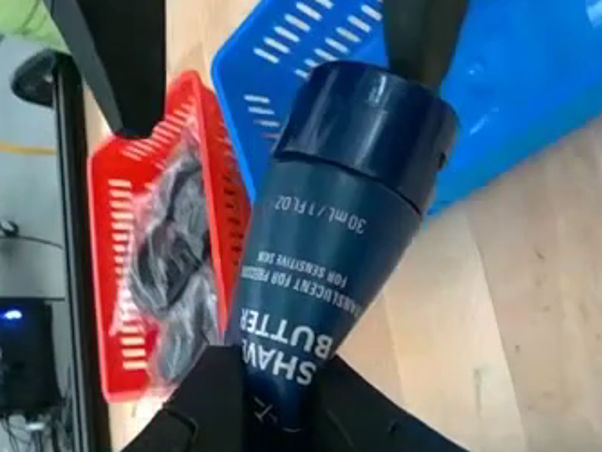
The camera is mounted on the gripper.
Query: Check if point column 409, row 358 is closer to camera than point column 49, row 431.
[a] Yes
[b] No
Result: a
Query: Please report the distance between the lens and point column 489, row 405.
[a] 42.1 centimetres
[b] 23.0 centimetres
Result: b
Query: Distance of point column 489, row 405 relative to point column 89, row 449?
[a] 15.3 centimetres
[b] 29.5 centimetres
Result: b
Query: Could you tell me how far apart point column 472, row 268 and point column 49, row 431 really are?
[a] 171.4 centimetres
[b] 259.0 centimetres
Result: b
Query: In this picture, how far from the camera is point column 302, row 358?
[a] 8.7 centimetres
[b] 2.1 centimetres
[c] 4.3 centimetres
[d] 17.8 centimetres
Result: a
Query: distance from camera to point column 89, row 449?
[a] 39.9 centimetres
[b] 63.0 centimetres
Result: a
